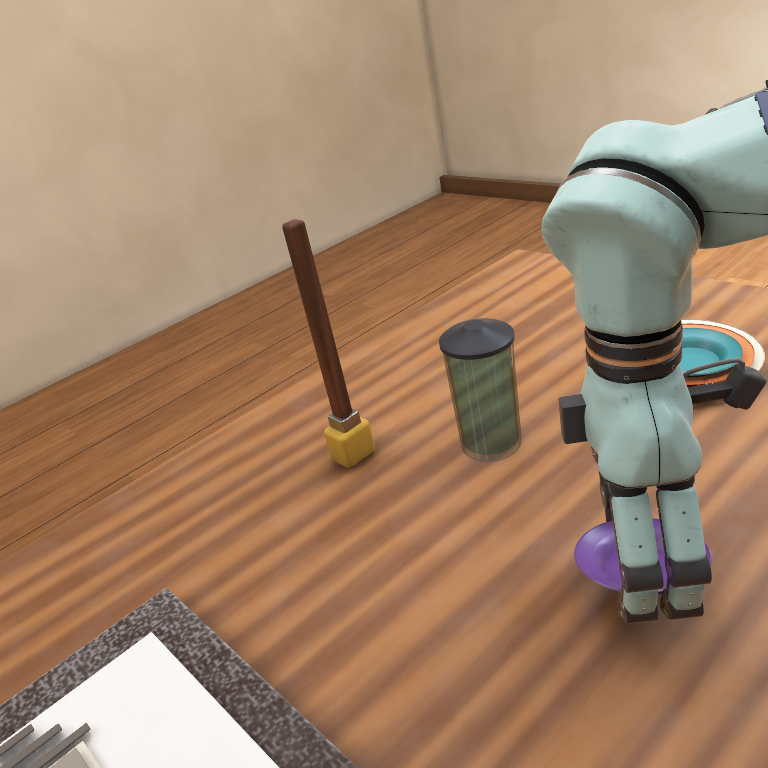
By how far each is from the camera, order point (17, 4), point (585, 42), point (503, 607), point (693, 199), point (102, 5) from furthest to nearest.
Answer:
point (585, 42) → point (102, 5) → point (17, 4) → point (503, 607) → point (693, 199)

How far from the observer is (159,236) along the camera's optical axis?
310.5 centimetres

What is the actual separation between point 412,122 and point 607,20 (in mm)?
1153

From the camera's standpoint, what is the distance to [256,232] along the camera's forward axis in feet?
11.248

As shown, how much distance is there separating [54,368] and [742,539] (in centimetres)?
285.6

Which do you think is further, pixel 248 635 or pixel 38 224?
pixel 38 224

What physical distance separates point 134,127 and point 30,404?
3.867 ft

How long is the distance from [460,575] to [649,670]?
0.174 meters

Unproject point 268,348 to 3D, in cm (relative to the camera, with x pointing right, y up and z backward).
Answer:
(-45.5, 14.0, -285.1)

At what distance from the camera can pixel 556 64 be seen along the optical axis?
3.379 metres

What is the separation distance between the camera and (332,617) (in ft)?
2.058

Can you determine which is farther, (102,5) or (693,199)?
(102,5)

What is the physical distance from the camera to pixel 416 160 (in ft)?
13.164

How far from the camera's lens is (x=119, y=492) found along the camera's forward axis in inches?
33.66

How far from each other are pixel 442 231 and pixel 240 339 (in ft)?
4.084

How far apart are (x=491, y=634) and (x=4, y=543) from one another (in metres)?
1.918

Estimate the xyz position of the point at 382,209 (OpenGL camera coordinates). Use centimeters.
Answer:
(-0.8, 94.8, -393.3)

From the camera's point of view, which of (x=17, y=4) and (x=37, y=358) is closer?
(x=17, y=4)

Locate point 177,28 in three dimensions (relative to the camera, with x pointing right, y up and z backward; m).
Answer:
(-0.837, 1.441, -2.932)

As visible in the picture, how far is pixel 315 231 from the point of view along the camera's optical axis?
3663mm

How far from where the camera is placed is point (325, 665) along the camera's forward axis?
585mm

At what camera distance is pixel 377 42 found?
3628 millimetres

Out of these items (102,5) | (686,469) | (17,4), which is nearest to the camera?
(686,469)
